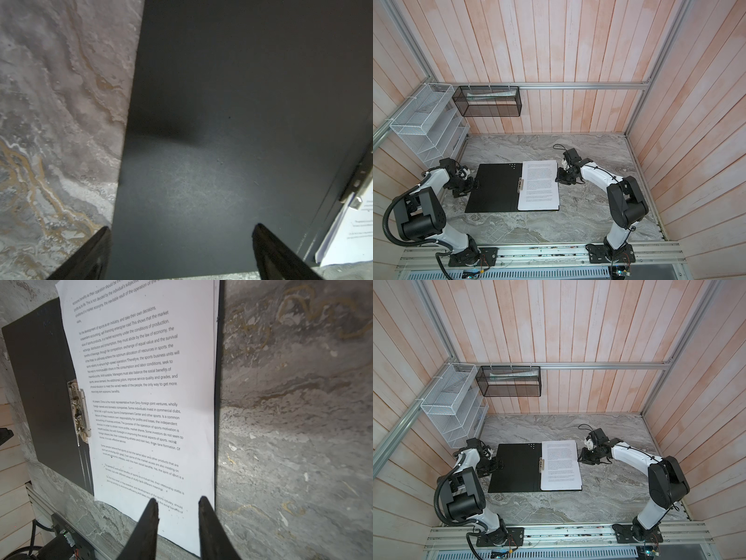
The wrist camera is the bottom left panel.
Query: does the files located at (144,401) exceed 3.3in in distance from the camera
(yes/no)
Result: yes
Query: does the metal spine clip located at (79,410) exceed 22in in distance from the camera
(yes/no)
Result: no
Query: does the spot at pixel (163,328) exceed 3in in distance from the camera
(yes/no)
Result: yes
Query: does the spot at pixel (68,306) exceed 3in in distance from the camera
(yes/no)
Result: yes
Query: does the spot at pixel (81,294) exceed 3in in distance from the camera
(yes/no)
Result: yes
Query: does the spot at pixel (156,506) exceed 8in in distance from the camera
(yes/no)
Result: no
